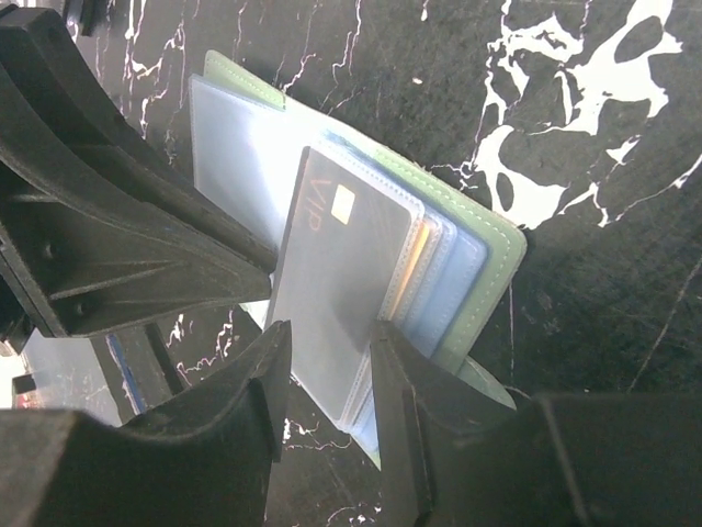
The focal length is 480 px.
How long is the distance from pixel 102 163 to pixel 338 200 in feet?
0.28

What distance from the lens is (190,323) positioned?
0.28 meters

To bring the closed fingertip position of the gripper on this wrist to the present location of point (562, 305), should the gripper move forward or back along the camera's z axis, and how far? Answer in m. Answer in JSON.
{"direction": "back", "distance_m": 0.027}

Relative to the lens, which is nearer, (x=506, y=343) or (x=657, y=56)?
(x=657, y=56)

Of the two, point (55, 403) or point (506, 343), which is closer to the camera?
point (506, 343)

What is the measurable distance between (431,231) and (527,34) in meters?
0.05

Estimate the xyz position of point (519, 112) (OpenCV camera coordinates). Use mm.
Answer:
(42, -38, 121)

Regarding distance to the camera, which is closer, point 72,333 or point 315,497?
point 72,333

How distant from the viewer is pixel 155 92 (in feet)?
0.88

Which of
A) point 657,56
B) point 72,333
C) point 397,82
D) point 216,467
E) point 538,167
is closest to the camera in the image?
point 216,467

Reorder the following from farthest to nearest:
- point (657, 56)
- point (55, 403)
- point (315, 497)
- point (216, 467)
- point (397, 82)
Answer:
point (55, 403) > point (315, 497) > point (397, 82) > point (657, 56) > point (216, 467)

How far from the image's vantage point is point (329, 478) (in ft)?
0.67

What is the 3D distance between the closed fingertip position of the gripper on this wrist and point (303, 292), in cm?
3.2

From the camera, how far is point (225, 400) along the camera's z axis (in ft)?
0.27

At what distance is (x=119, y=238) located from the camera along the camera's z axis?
160 millimetres

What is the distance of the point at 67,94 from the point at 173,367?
0.21 meters

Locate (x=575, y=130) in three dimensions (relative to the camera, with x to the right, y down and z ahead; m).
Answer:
(0.052, -0.031, 0.113)

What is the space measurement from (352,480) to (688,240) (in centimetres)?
14.9

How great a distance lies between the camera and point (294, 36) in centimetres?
17.7

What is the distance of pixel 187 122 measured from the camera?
24.6 cm

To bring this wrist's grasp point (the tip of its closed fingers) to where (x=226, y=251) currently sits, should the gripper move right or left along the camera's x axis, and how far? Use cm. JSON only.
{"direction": "left", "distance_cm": 4.0}

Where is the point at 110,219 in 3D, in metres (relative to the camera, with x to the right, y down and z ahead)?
(-0.076, -0.014, 0.147)

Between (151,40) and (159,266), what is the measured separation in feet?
0.52

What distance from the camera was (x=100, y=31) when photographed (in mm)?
313

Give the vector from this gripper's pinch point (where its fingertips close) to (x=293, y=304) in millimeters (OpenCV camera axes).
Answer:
(-16, -5, 34)

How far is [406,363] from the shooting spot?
0.10 metres

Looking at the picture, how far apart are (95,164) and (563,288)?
15.3cm
